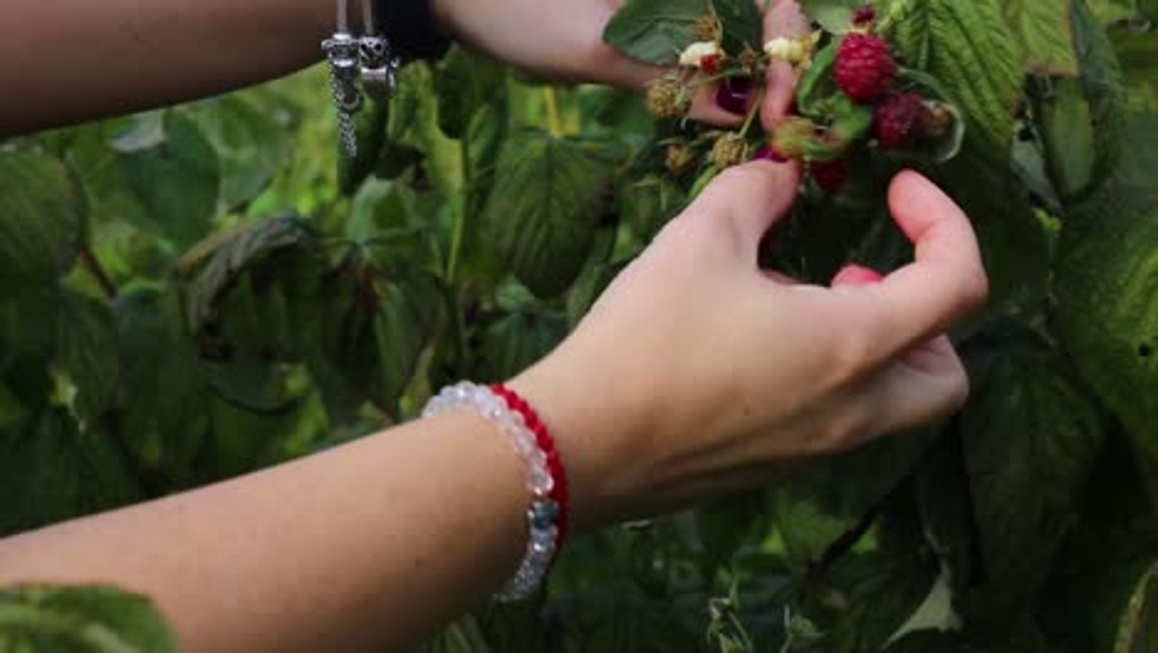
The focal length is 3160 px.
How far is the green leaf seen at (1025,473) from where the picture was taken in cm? 100.8 cm
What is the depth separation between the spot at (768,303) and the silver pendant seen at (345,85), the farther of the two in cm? 27.0 cm
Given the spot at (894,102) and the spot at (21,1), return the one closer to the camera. the spot at (894,102)
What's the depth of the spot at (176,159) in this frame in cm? 132.1 cm
